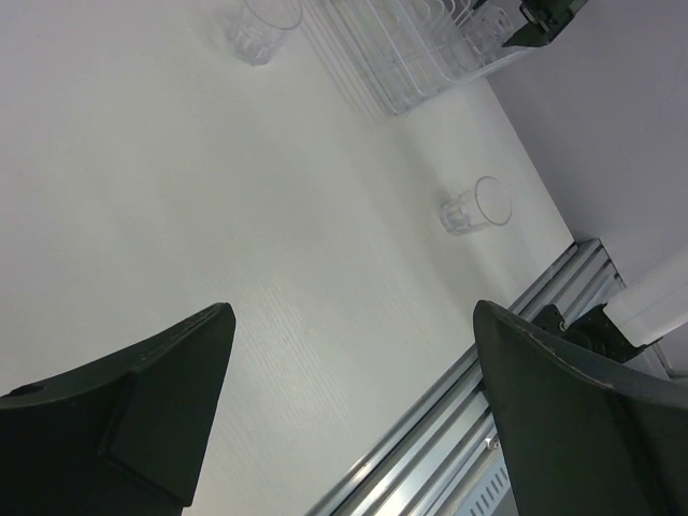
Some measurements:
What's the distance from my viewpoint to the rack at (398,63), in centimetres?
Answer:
From the viewpoint of this photo, the rack at (398,63) is 58.8 centimetres away.
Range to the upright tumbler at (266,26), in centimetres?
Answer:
The upright tumbler at (266,26) is at a depth of 40.9 centimetres.
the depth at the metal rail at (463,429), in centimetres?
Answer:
The depth at the metal rail at (463,429) is 48.8 centimetres.
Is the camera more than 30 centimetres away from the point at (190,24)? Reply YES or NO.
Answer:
YES.
